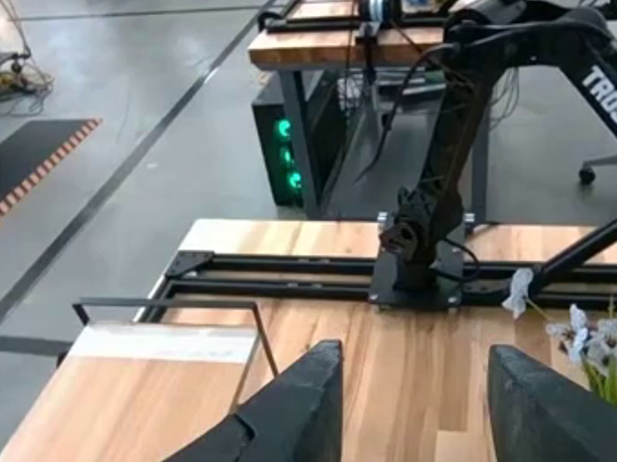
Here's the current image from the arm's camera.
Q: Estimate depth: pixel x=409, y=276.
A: 79.0 cm
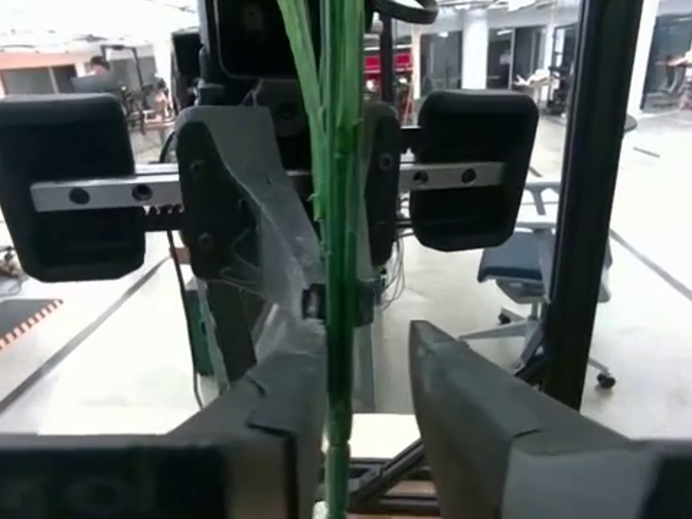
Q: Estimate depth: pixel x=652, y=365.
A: 224.4 cm
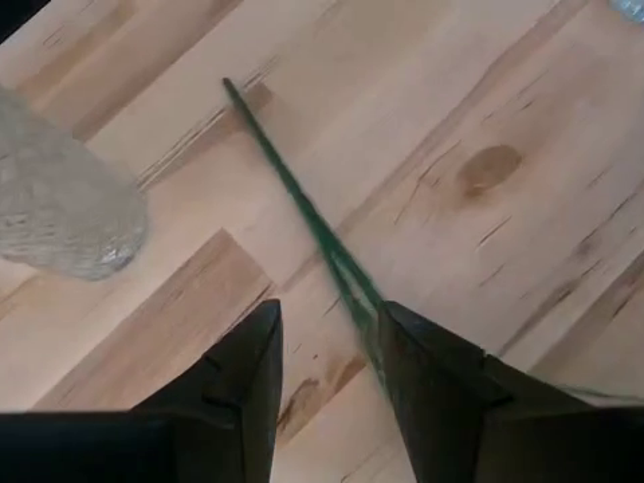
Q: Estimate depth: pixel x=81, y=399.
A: 18.3 cm
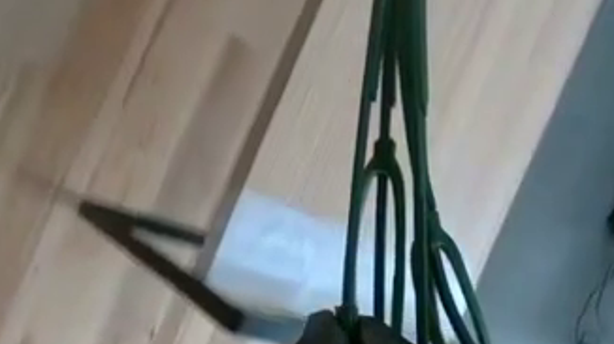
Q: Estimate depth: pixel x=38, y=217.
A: 35.6 cm
